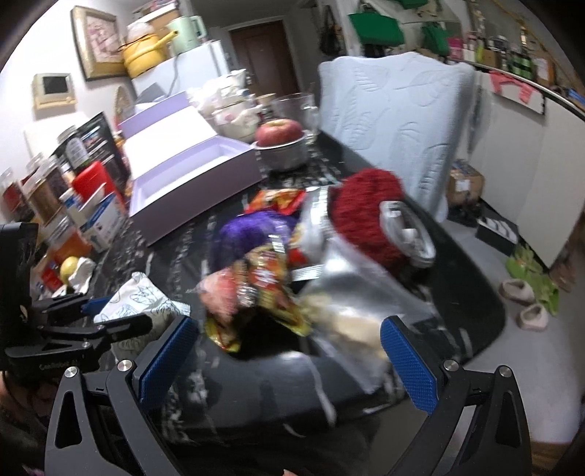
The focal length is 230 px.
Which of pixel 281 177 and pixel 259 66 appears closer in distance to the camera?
pixel 281 177

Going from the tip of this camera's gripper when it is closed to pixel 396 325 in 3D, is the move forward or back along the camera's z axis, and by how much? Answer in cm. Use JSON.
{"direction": "back", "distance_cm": 3.5}

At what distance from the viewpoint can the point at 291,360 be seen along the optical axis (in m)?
0.154

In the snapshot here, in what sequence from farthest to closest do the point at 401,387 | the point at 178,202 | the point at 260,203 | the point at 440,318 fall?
the point at 178,202, the point at 260,203, the point at 440,318, the point at 401,387

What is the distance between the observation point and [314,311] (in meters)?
0.161

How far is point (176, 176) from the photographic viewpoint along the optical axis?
0.462 meters

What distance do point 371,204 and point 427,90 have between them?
330mm

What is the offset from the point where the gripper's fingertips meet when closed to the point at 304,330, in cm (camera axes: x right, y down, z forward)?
(1.1, 1.9, 2.1)

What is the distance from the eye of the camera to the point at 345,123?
52.7cm

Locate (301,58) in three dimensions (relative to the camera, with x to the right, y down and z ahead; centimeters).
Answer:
(22.3, -301.9, 261.0)

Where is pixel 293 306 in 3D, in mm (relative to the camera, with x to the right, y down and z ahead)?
(4, 38, 149)

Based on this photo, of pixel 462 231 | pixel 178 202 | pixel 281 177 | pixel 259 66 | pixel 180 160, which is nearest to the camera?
pixel 178 202

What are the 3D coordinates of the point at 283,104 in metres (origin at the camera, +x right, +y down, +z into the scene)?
(-0.009, -0.281, 0.369)

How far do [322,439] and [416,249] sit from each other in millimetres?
157

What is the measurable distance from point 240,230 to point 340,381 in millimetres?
155

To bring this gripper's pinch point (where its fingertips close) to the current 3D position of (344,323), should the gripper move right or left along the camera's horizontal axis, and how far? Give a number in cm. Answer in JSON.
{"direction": "right", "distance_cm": 3.8}

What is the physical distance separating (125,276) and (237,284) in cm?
23.1

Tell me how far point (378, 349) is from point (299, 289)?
7.6 centimetres

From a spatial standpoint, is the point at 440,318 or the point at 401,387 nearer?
the point at 401,387

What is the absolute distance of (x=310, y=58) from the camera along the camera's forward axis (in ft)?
7.906

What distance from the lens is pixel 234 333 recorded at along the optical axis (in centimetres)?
15.6

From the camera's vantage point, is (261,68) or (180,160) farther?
(261,68)

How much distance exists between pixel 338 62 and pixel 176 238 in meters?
0.604

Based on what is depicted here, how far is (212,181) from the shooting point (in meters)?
0.316

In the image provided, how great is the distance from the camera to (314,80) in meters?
2.677

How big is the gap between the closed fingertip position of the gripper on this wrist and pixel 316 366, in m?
0.054

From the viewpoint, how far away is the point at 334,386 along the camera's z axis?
0.133m
